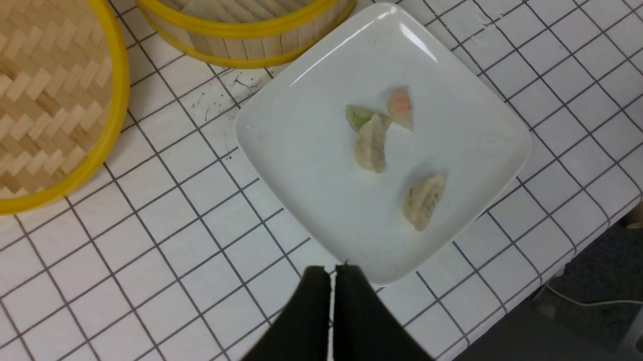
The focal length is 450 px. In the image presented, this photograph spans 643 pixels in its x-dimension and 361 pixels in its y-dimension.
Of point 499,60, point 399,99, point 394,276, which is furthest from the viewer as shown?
point 499,60

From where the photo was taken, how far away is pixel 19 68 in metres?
0.447

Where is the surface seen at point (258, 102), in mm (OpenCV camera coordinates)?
(-64, -84, 451)

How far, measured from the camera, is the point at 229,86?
1.557 feet

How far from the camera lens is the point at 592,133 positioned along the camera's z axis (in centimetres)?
48.0

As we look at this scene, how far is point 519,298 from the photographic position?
0.437m

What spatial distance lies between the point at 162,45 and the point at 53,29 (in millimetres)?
100

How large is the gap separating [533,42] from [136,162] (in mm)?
440

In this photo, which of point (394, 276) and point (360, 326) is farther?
point (394, 276)

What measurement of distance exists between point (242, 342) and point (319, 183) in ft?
0.541

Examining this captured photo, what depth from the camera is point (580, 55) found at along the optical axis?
19.72 inches

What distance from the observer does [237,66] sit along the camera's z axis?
0.476m

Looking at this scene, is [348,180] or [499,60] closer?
[348,180]

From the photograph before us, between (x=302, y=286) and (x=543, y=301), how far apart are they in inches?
49.77

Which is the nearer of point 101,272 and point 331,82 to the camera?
point 101,272

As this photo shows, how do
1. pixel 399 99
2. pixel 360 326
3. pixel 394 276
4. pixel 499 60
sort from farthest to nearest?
pixel 499 60 → pixel 399 99 → pixel 394 276 → pixel 360 326

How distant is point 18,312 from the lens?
0.417m

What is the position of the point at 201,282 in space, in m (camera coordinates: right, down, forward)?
(-0.115, 0.090, 0.428)

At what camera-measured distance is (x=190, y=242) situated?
0.436 meters

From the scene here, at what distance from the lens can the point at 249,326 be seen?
41.9cm

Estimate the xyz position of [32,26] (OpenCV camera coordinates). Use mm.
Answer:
(-281, -155, 439)

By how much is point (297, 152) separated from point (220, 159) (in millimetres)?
78

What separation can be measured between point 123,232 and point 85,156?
8.0 cm
